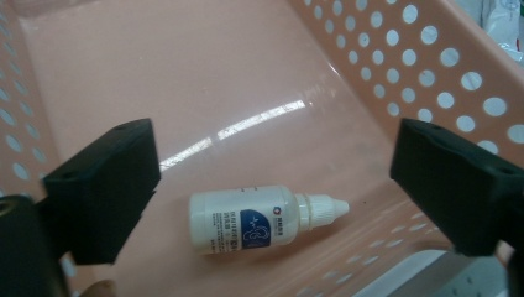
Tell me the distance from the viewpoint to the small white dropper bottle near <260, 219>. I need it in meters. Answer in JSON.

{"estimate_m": 0.13}

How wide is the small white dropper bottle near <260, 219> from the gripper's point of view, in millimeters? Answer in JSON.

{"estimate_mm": 28}

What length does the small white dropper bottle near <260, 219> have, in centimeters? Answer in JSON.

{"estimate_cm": 8}

